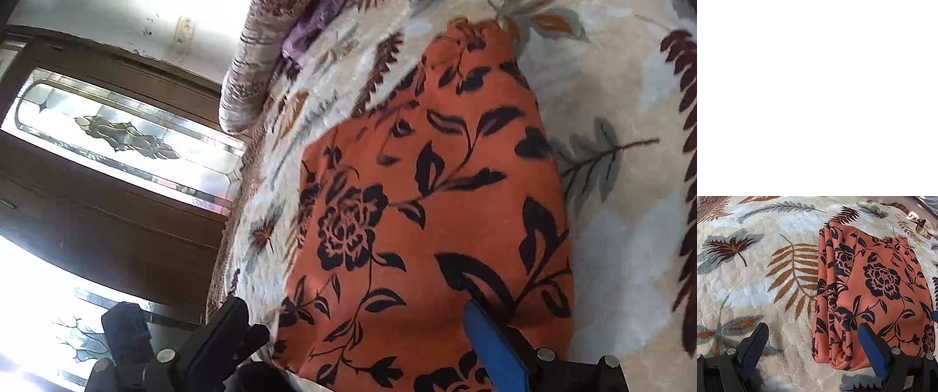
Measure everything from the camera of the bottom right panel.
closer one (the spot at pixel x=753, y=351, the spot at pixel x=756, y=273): The spot at pixel x=753, y=351.
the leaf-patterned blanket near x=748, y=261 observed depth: 20.6 cm.
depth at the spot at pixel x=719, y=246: 20.7 cm.
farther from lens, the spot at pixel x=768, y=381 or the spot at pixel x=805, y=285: The spot at pixel x=805, y=285.
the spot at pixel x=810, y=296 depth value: 20.2 cm.
